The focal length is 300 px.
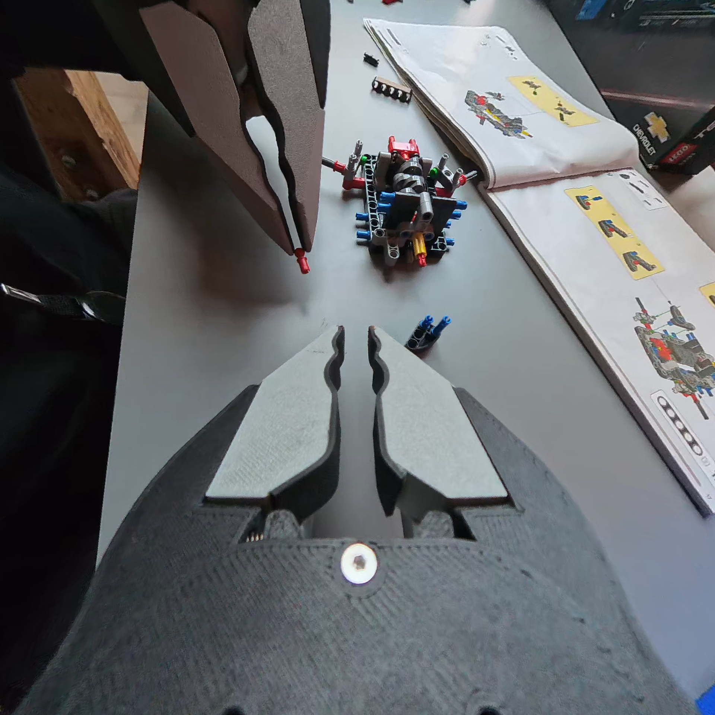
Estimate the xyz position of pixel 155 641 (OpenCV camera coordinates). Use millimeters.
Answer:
(-28, 39, 41)

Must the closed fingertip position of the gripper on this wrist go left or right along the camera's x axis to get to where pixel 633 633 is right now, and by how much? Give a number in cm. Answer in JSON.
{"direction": "right", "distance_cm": 4.3}

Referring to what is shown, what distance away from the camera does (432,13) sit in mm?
370

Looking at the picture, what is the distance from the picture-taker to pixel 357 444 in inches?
6.21

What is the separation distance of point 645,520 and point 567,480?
0.05 metres

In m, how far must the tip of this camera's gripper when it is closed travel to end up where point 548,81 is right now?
0.42

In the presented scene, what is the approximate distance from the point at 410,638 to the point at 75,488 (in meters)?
0.23

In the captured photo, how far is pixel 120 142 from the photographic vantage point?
3.082ft

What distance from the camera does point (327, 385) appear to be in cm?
9.5

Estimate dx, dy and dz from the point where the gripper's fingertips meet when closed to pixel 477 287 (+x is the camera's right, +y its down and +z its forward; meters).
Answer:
(0.086, -0.036, 0.062)

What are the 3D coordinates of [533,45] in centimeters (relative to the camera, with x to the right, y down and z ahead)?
(22.7, -40.2, 38.6)

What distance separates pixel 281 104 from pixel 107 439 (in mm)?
214

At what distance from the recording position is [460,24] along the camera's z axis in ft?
1.22

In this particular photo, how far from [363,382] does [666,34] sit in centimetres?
47.8

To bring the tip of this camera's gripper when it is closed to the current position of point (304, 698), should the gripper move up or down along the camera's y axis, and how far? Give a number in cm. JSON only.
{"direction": "down", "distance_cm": 5.6}

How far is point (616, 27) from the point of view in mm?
349

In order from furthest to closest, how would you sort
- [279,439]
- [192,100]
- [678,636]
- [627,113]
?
1. [627,113]
2. [678,636]
3. [192,100]
4. [279,439]

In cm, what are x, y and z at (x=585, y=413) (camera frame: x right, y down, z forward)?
(14.4, 3.5, 19.0)

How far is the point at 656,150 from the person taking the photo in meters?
0.31

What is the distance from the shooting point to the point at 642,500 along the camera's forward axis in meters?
0.17

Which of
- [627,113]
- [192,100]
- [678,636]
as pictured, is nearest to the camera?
[192,100]

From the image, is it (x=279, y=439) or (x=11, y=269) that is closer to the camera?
(x=279, y=439)

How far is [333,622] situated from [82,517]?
23.6 centimetres

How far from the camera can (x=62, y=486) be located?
0.560 feet

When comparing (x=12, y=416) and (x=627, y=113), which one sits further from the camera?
(x=627, y=113)

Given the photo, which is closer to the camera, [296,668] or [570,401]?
[296,668]

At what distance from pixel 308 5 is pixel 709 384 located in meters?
0.33
